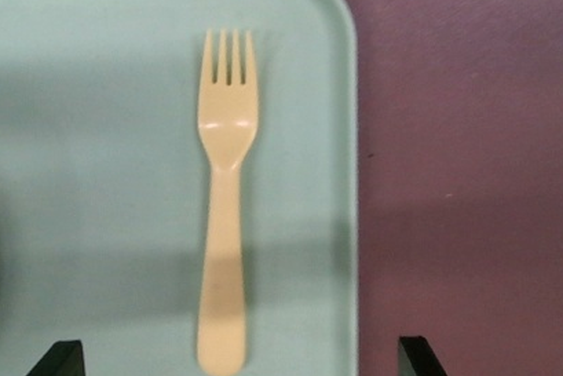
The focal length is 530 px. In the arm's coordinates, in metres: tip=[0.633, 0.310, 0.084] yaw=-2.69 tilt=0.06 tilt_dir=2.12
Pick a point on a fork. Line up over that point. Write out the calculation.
Fork: pixel (229, 91)
Going straight down, the gripper lands at: (250, 253)
Gap right in the picture: about -0.008 m
Gap up in the picture: about 0.074 m
Picture right, in the arm's axes = (cos(yaw), sin(yaw)) = (cos(-2.69), sin(-2.69)) = (-0.900, -0.436)
Picture up, in the arm's axes = (-sin(yaw), cos(yaw)) = (0.436, -0.900)
Move = gap right * picture right + gap up * picture up = -0.008 * (-0.900, -0.436) + 0.074 * (0.436, -0.900) = (0.039, -0.063) m
Goal = tip + move = (0.633, 0.310) + (0.039, -0.063) = (0.672, 0.247) m
Distance to move = sqrt(0.039^2 + (-0.063)^2) = 0.074 m
Lined up to begin with (within 0.02 m)? 0.074 >= 0.02, so no
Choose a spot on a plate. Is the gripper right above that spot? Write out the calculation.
Plate: pixel (33, 91)
Going straight down, the gripper lands at: (250, 253)
Gap right in the picture: about -0.091 m
Gap up in the picture: about 0.074 m
Picture right, in the arm's axes = (cos(yaw), sin(yaw)) = (cos(-2.69), sin(-2.69)) = (-0.900, -0.436)
Picture up, in the arm's axes = (-sin(yaw), cos(yaw)) = (0.436, -0.900)
Move = gap right * picture right + gap up * picture up = -0.091 * (-0.900, -0.436) + 0.074 * (0.436, -0.900) = (0.114, -0.027) m
Goal = tip + move = (0.633, 0.310) + (0.114, -0.027) = (0.747, 0.283) m
Distance to move = sqrt(0.114^2 + (-0.027)^2) = 0.117 m
Lined up (within 0.02 m)? 0.117 >= 0.02, so no
